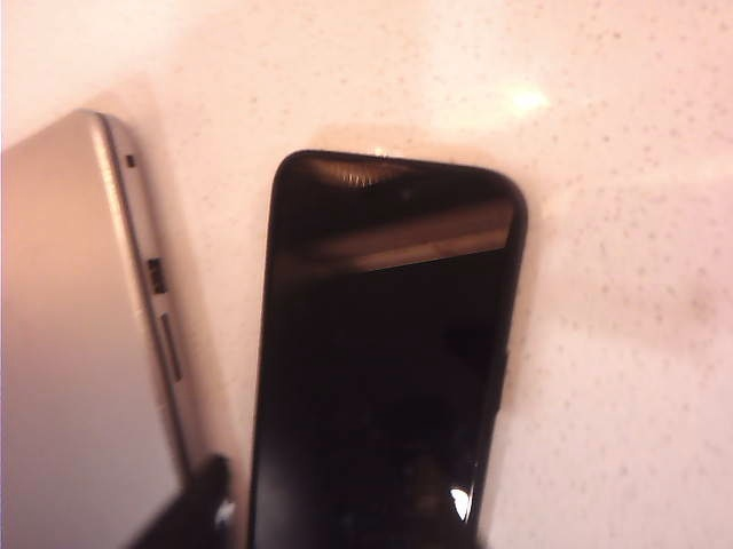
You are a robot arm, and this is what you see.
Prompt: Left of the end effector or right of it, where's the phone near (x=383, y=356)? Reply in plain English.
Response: Relative to my fingers, the phone near (x=383, y=356) is on my right.

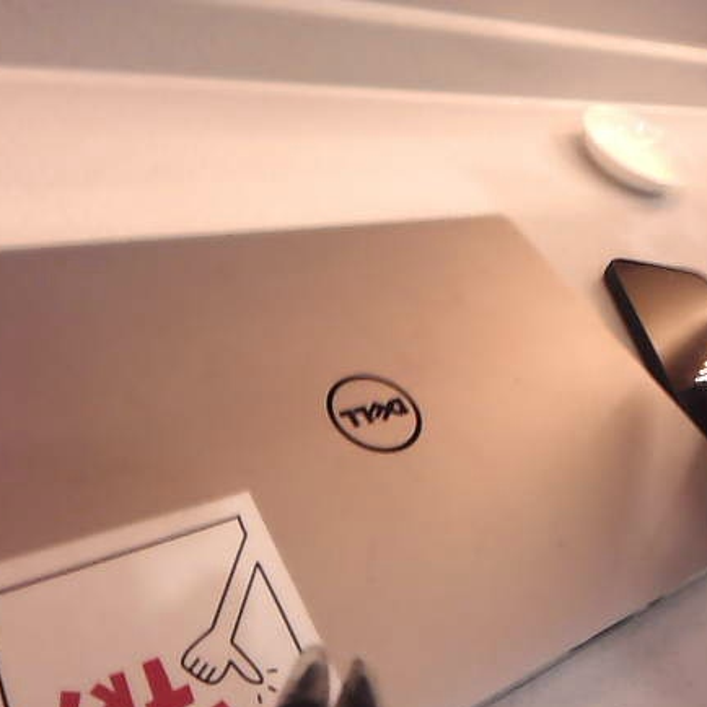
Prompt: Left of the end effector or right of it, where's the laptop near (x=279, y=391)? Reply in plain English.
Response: Relative to my fingers, the laptop near (x=279, y=391) is on my left.

